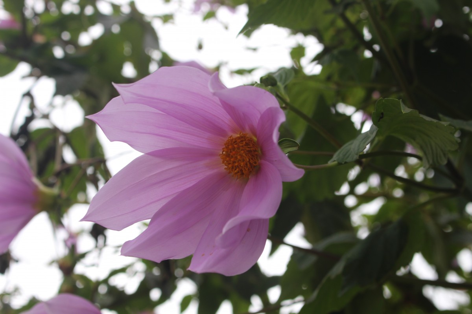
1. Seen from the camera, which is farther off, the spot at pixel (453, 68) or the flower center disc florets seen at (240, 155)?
The spot at pixel (453, 68).
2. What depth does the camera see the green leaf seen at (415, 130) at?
324 millimetres.
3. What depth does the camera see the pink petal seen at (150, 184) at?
339 millimetres.
